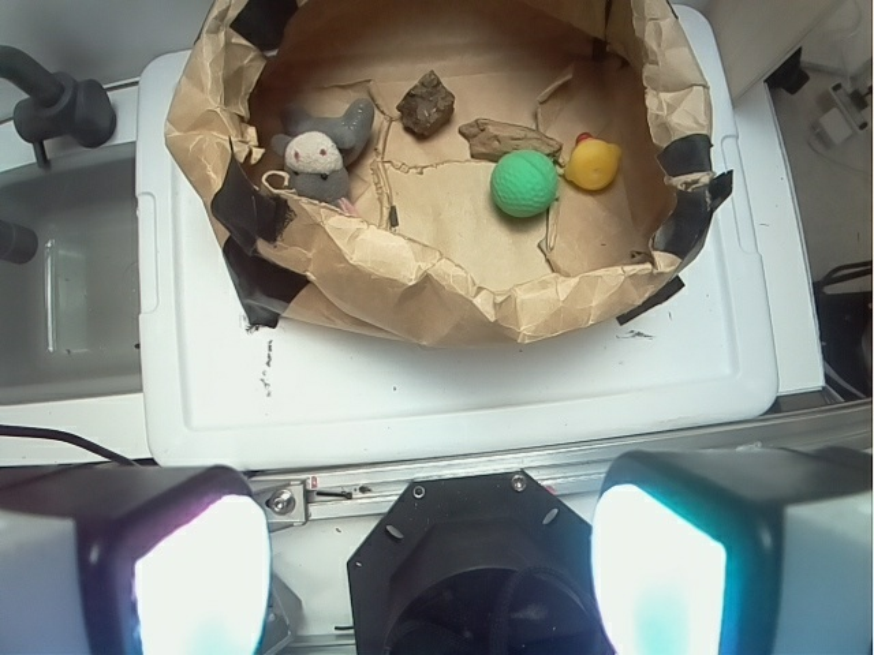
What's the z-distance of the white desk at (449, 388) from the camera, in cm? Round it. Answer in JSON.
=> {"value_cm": 29}
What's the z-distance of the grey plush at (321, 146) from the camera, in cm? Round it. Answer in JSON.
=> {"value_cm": 26}
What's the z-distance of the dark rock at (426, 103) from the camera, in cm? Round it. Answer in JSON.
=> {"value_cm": 28}
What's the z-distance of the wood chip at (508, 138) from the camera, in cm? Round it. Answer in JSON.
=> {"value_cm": 28}
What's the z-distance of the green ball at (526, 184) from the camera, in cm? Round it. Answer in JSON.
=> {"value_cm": 27}
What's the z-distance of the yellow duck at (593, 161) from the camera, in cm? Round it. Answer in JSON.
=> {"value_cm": 27}
